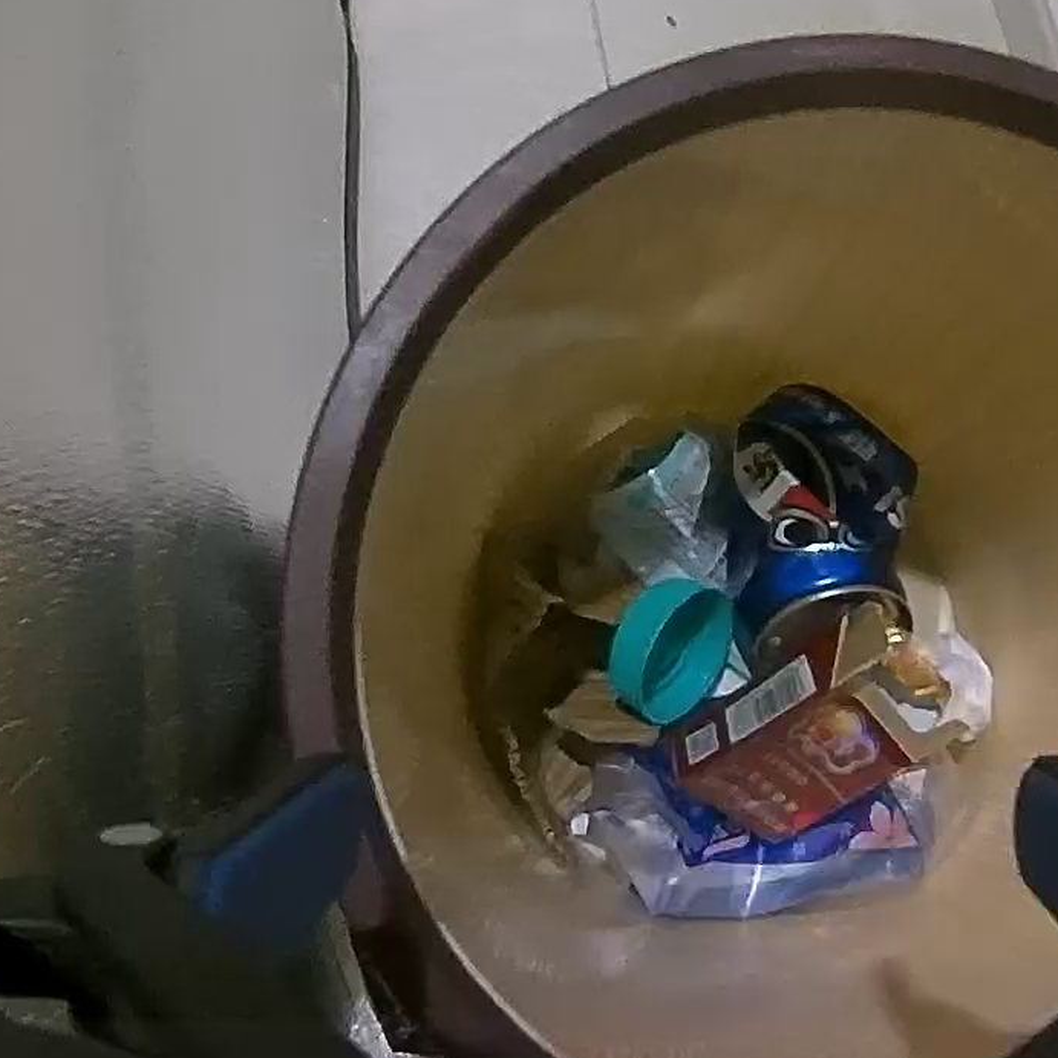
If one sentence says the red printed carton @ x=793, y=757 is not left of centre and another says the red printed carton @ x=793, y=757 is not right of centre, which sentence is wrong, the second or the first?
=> The second
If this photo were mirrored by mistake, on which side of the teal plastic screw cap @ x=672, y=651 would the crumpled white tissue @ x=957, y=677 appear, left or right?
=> Left
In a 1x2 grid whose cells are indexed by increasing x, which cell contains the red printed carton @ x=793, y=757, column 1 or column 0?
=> Column 1
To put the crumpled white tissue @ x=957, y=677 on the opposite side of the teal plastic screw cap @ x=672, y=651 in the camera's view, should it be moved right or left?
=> Left
